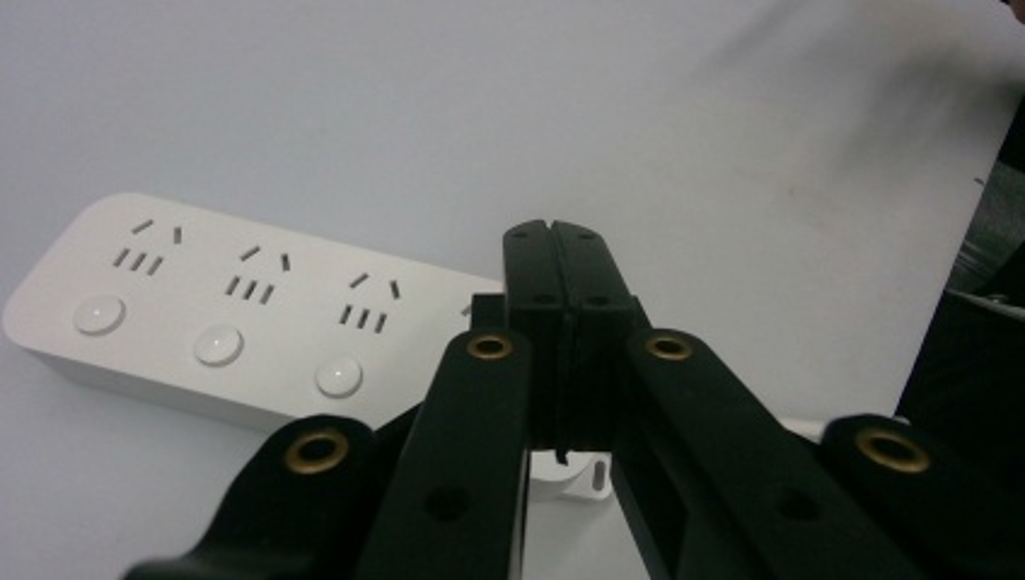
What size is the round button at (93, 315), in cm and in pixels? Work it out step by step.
Real size ≈ 1.7 cm
Opposite edges: (73, 315), (124, 315)
Size in pixels = 124 − 73 = 51 px
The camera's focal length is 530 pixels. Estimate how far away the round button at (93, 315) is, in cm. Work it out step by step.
Distance = focal length × real size / size in pixels = 530 × 1.7 / 51 = 17.7 cm
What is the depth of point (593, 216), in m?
0.260
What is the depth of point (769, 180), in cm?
28.5
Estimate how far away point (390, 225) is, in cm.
24.6
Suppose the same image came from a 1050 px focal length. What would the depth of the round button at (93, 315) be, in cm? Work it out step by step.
Distance = focal length × real size / size in pixels = 1050 × 1.7 / 51 = 35.0 cm
